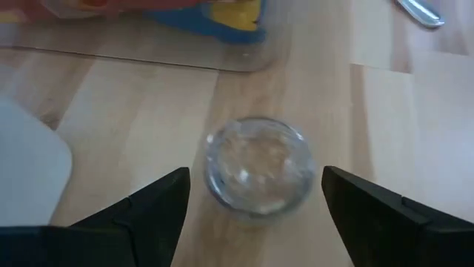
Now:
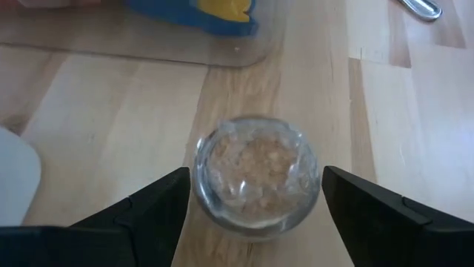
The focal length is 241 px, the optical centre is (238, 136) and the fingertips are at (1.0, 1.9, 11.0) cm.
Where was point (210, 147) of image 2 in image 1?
[220, 143]
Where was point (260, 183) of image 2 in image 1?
[261, 174]
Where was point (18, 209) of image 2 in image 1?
[50, 197]
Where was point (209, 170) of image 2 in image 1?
[218, 162]
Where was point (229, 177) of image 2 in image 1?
[234, 168]
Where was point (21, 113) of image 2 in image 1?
[55, 111]
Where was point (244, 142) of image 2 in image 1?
[248, 138]
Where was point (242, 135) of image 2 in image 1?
[247, 133]
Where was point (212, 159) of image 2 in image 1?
[221, 153]
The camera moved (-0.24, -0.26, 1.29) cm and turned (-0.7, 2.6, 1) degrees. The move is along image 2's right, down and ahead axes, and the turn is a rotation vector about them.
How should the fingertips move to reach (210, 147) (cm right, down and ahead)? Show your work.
In image 1: (220, 143)
Lens distortion: small
Corrected for the turn = (220, 143) rotated by (0.7, -2.6, -1) degrees = (209, 140)
Parallax in y = 140 - 147 = -7 px, too small to triangulate
Estimated depth: about 10.6 cm
Right of the camera = (x - centre x) * depth / focal length = (210 - 238) * 10.6 / 241 = -1.2 cm
Down from the camera = (y - centre y) * depth / focal length = (147 - 136) * 10.6 / 241 = 0.5 cm
From the fingertips = (right, down, depth) - fingertips = (-1.2, 0.5, 10.6) - (1.0, 1.9, 11.0) = (-2.2, -1.4, -0.4) cm
Between the fingers? maybe
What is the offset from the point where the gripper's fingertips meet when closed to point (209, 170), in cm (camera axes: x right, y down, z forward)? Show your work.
In image 1: (218, 162)
Lens distortion: small
Corrected for the turn = (218, 162) rotated by (0.7, -2.6, -1) degrees = (207, 160)
Parallax in y = 160 - 170 = -10 px
Pixels from centre = 160 - 136 = 24 px
Depth = (focal length * move down - pixels from centre * move ahead) / parallax = (241 * (-0.26) - 24 * 1.29) / (-10) = (-62.66 - 30.96) / (-10) = -93.62 / (-10) = 9.4 cm
Right of the camera = (x - centre x) * depth / focal length = (209 - 238) * 9.4 / 241 = -1.1 cm
Down from the camera = (y - centre y) * depth / focal length = (170 - 136) * 9.4 / 241 = 1.3 cm
From the fingertips = (right, down, depth) - fingertips = (-1.1, 1.3, 9.4) - (1.0, 1.9, 11.0) = (-2.1, -0.6, -1.6) cm
Between the fingers? maybe
